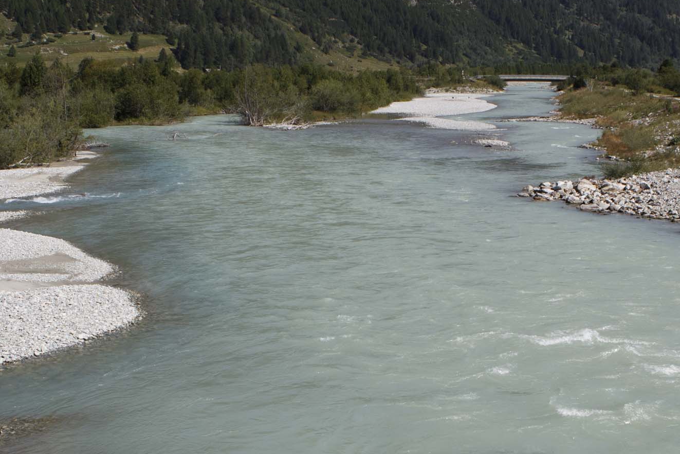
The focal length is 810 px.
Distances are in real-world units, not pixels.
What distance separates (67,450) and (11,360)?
142 inches

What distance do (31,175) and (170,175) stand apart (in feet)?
20.7

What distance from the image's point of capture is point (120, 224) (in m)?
25.2

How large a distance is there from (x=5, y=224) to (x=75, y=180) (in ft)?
34.8

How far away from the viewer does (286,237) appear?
76.7ft

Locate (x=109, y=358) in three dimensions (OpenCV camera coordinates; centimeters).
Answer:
(-393, 221, 1374)

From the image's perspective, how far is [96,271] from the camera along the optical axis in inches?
754

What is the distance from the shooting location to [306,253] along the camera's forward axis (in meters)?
21.4

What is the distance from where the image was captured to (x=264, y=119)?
2593 inches

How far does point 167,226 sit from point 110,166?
1668cm

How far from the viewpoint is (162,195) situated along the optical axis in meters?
30.9

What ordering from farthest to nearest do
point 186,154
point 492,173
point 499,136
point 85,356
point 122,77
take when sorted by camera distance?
point 122,77 → point 499,136 → point 186,154 → point 492,173 → point 85,356

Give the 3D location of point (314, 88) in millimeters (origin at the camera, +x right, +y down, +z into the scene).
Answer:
(-2497, -13193, 76684)

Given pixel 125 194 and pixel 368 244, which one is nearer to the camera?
pixel 368 244

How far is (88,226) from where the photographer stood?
24922mm

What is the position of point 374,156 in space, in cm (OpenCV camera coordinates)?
(180, -387, 4429)

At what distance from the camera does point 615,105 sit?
2848 inches

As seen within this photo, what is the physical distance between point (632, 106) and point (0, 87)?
156ft

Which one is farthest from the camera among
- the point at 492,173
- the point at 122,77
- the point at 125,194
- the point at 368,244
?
the point at 122,77

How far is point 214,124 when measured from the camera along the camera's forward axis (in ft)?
218

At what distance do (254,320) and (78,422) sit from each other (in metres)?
5.17

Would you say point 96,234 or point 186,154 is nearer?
point 96,234

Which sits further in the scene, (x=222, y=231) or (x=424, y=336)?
(x=222, y=231)
